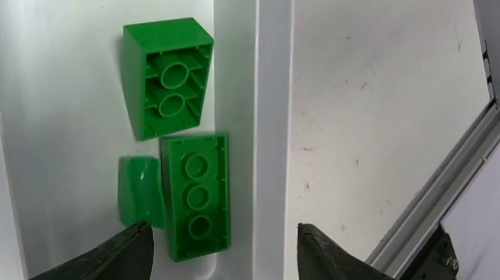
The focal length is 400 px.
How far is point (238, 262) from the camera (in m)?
0.218
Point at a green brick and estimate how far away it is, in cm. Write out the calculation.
Pixel: (141, 203)
Edge pixels: (118, 192), (161, 192)
Size in the image = 161 - 118 = 43 px
Actual size: about 2.1 cm
Distance from the camera = focal length * actual size / size in the image = 400 * 2.1 / 43 = 19.5 cm
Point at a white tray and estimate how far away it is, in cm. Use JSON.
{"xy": [56, 23], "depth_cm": 15.9}
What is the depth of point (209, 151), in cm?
20.5
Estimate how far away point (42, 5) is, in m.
0.154
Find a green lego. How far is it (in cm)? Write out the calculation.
Pixel: (195, 161)
Edge pixels: (193, 136), (203, 255)
Size in the image = sqrt((203 - 193)^2 + (255 - 136)^2) = 119 px
Actual size: about 6.4 cm
Distance from the camera = focal length * actual size / size in the image = 400 * 6.4 / 119 = 21.5 cm
